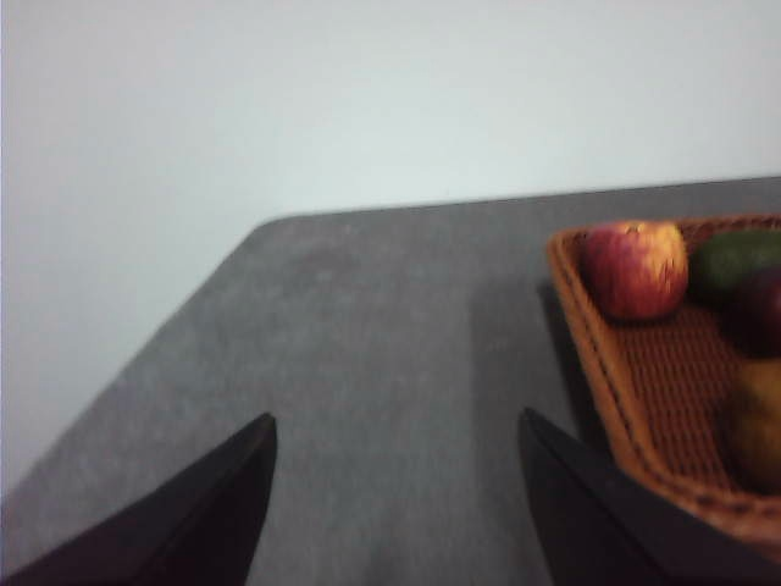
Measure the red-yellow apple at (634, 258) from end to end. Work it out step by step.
Real span: about 6.9 cm
Edges: (634, 221), (634, 319)
Span in pixels = 319 - 221 = 98 px
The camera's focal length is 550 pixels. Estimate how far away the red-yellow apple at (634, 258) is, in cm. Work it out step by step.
Depth = focal length * real span / span in pixels = 550 * 6.9 / 98 = 38.7 cm
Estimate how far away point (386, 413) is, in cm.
36.0
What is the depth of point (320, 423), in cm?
35.8
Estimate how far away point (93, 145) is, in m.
0.727
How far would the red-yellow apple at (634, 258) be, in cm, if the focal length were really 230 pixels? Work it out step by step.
Depth = focal length * real span / span in pixels = 230 * 6.9 / 98 = 16.2 cm
